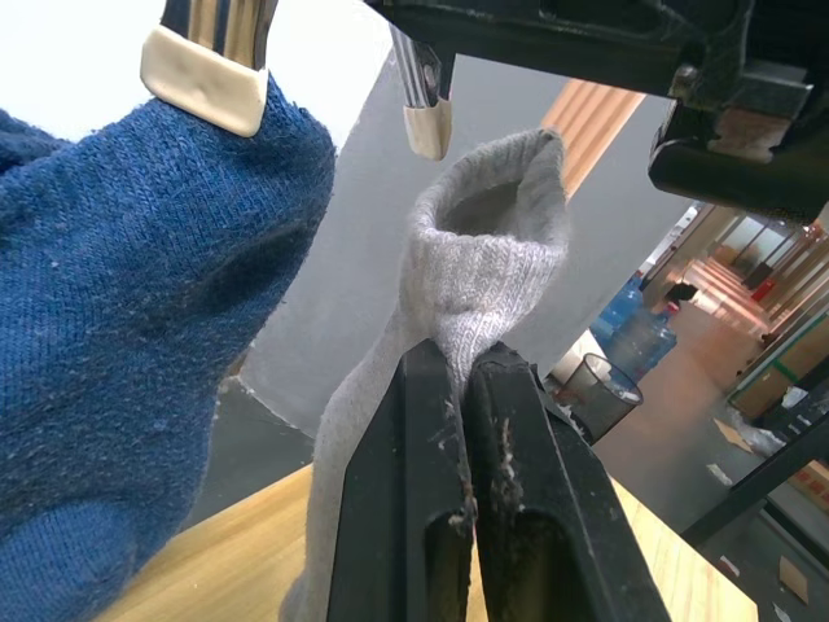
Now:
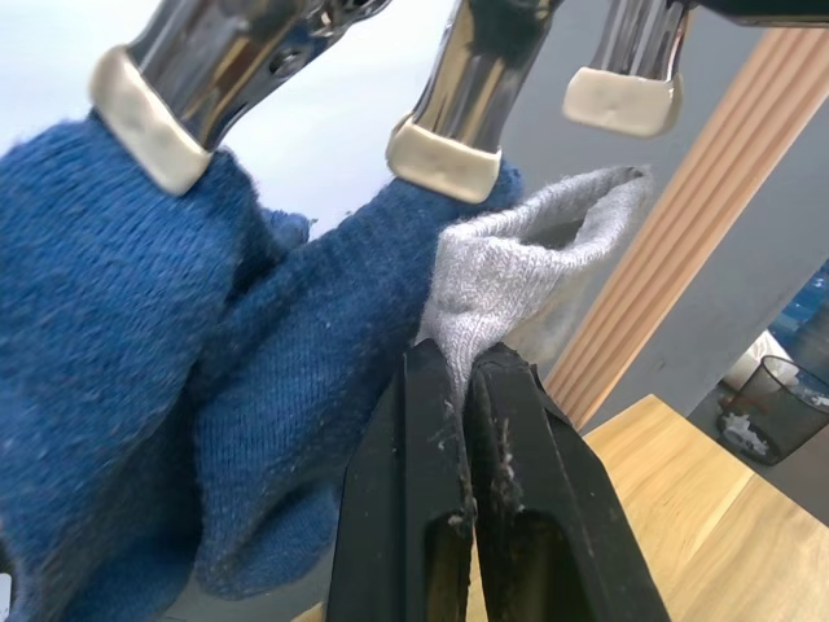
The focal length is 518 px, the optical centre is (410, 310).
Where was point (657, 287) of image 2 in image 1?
hidden
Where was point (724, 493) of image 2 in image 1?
hidden
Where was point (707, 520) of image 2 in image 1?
hidden
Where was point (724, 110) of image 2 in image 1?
[557, 103]
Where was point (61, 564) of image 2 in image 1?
out of view
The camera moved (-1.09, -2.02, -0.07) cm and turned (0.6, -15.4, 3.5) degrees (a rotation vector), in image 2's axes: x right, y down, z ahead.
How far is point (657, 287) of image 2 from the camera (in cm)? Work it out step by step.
Same point in image 1: hidden, so can't triangulate
Estimated depth: about 32.1 cm
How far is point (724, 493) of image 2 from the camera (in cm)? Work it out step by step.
Same point in image 1: hidden, so can't triangulate
Estimated depth: about 36.6 cm
